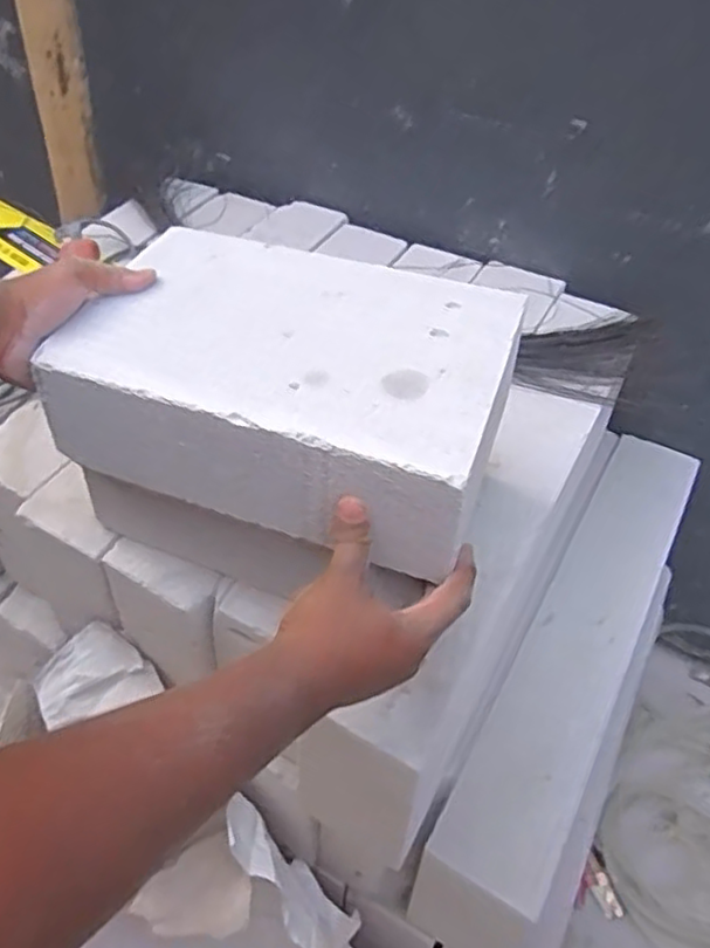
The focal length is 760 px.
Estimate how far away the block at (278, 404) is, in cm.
55.5
